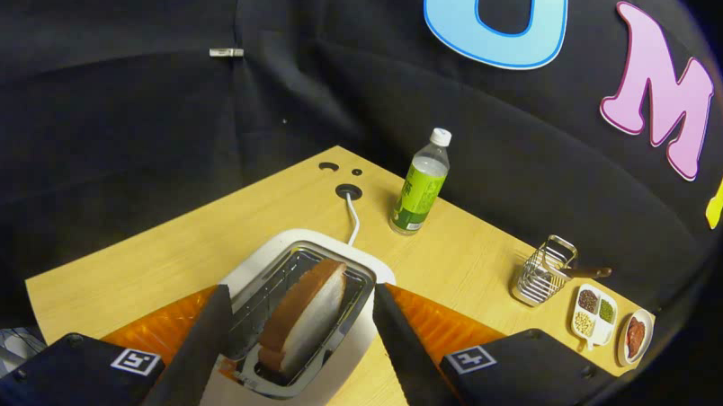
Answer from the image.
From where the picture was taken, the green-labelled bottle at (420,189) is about 47.5 centimetres away.
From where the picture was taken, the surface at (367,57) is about 61.4 centimetres away.
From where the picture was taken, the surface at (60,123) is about 34.7 centimetres away.
